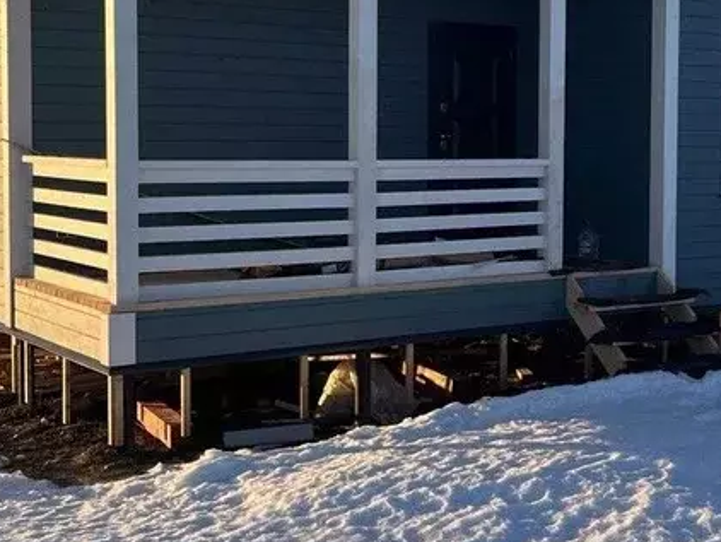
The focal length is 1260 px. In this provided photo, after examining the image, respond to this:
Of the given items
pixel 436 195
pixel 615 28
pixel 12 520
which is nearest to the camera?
pixel 12 520

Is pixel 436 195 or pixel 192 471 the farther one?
pixel 436 195

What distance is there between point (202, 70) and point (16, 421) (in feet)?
9.14

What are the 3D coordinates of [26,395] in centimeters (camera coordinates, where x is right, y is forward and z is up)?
(-223, 902, -83)

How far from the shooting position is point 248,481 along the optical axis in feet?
20.9

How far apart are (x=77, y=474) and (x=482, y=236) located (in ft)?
13.1

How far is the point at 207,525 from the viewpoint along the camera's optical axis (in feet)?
18.9

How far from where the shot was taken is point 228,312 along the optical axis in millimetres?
7284

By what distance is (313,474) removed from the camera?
6.27m

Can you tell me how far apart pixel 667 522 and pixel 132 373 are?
3.16 metres

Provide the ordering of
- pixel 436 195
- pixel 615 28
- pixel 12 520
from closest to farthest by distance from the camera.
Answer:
pixel 12 520, pixel 436 195, pixel 615 28

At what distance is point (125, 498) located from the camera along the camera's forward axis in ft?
21.0

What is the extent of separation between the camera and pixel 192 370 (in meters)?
7.71

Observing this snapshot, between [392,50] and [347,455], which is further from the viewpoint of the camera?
[392,50]

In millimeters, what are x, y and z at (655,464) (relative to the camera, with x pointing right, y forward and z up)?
(1434, 6088, -945)

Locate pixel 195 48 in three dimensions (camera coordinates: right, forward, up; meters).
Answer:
(-1.20, 9.41, 1.63)

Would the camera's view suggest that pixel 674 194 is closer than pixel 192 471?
No

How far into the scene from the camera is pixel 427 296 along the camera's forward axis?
7917 millimetres

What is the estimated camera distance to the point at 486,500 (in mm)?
5759

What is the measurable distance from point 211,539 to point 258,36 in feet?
16.4

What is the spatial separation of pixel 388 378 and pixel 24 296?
2.34 meters

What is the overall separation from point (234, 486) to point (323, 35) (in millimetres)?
4534

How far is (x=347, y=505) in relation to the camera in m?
5.82
